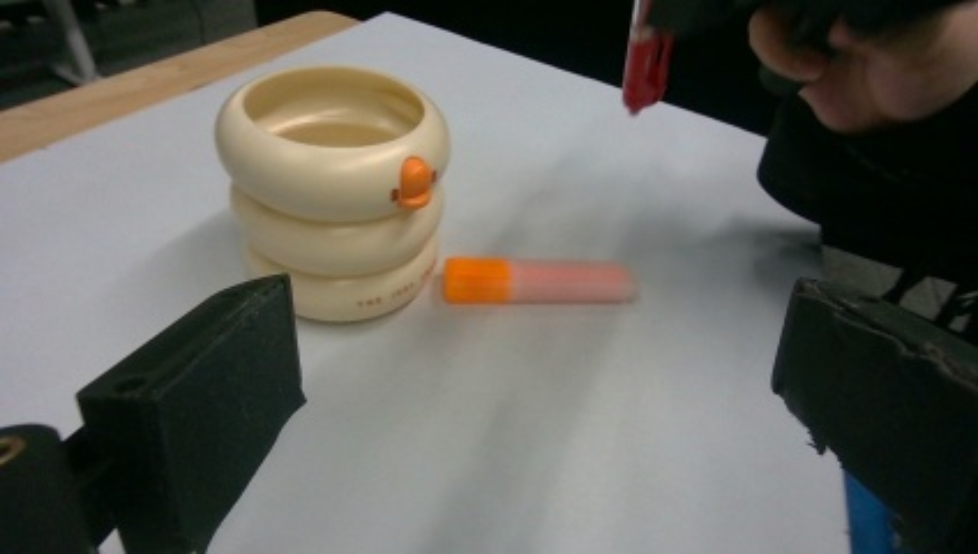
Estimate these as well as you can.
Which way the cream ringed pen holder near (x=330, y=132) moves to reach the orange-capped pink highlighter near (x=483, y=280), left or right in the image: right.
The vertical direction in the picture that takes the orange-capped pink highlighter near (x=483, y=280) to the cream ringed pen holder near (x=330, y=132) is up.
